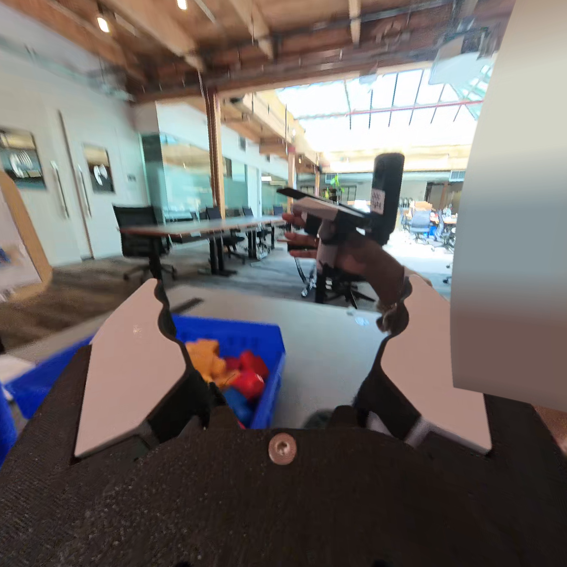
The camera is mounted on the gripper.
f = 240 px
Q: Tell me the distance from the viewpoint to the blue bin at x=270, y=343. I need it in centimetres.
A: 42 cm
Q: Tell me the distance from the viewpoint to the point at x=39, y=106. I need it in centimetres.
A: 350 cm
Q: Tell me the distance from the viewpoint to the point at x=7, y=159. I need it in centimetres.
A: 328 cm
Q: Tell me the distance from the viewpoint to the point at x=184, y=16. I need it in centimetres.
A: 322 cm
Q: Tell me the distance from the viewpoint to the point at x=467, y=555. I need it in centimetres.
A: 4 cm
